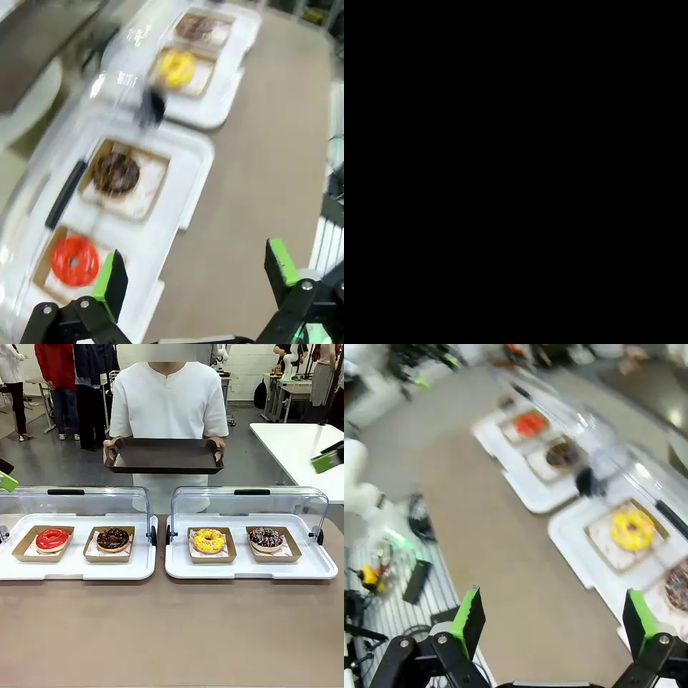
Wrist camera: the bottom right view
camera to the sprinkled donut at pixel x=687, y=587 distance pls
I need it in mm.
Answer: 398
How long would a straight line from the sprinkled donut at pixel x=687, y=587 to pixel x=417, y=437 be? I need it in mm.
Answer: 2881
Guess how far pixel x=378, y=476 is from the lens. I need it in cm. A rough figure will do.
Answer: 252
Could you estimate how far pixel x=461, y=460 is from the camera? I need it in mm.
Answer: 838
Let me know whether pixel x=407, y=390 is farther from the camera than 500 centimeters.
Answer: No.
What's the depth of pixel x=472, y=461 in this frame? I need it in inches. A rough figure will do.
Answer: 32
